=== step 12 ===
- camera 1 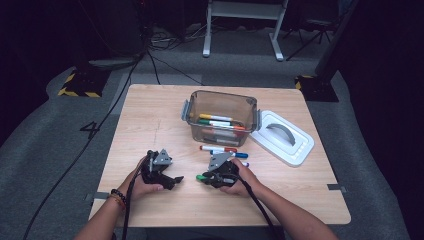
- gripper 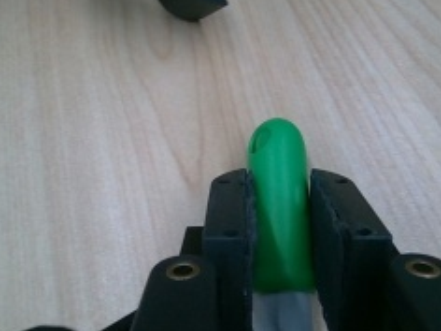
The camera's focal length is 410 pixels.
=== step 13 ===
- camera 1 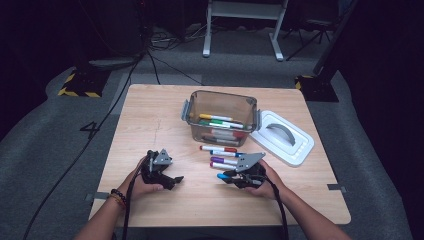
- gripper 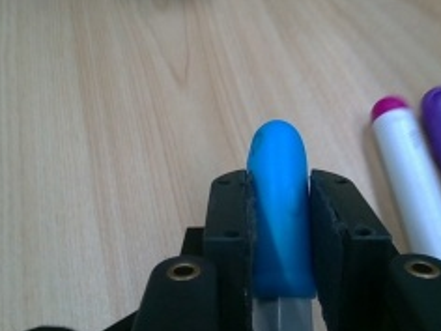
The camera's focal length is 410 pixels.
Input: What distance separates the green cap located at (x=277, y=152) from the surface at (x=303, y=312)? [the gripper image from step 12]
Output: 3.5 centimetres
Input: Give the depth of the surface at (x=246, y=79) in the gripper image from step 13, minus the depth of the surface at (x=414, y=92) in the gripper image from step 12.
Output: 4.7 centimetres
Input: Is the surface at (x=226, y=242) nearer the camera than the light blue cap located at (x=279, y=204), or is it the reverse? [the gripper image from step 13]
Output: The surface at (x=226, y=242)
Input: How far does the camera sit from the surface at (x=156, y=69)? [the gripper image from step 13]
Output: 17.9 centimetres
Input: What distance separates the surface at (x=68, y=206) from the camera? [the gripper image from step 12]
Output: 11.8 centimetres
